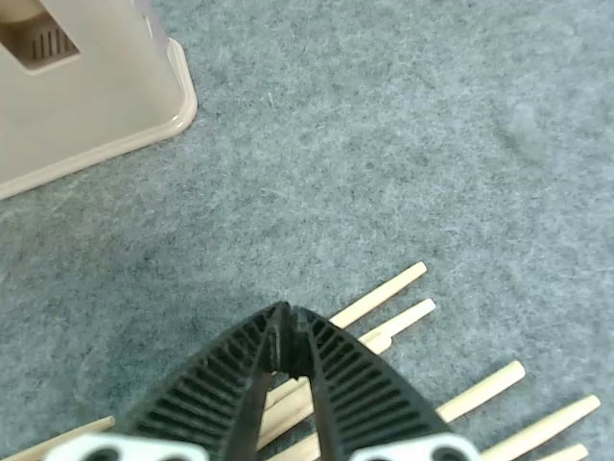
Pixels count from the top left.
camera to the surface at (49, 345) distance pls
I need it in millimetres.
It's about 178 millimetres away.
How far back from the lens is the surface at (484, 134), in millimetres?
Roughly 195 millimetres from the viewpoint.
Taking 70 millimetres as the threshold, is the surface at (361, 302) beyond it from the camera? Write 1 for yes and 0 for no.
1
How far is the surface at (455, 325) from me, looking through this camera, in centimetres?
Roughly 16.2 centimetres from the viewpoint.
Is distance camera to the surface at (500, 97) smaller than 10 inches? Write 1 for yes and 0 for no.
1
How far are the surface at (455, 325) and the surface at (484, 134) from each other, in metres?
Somewhere around 0.088 metres.
